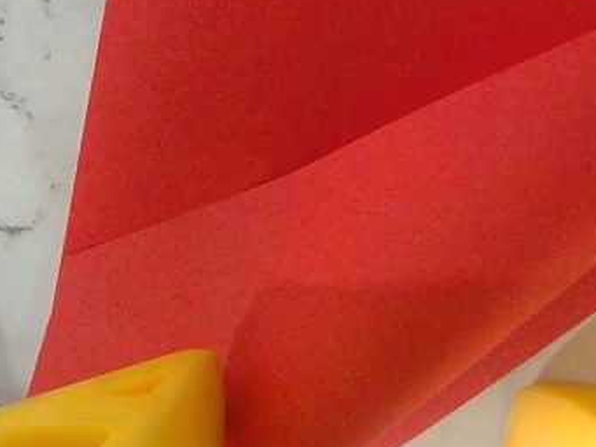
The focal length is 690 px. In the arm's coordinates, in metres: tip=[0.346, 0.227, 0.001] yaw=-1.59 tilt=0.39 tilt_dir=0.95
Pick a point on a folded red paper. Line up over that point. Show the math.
Folded red paper: at (404, 170)
Going straight down, the gripper lands at: (388, 389)
Gap right in the image ≈ 0.003 m
Gap up in the image ≈ 0.032 m
Image right, in the arm's axes = (cos(yaw), sin(yaw)) = (cos(-1.59), sin(-1.59)) = (-0.019, -1.000)
Image up, in the arm's axes = (-sin(yaw), cos(yaw)) = (1.000, -0.019)
Move = gap right × image right + gap up × image up = 0.003 × (-0.019, -1.000) + 0.032 × (1.000, -0.019) = (0.032, -0.004) m
Target = tip + move = (0.346, 0.227) + (0.032, -0.004) = (0.378, 0.223) m
Distance to move = √(0.032² + (-0.004)²) = 0.032 m
Lined up before moving (within 0.02 m)? 0.032 ≥ 0.02, so no
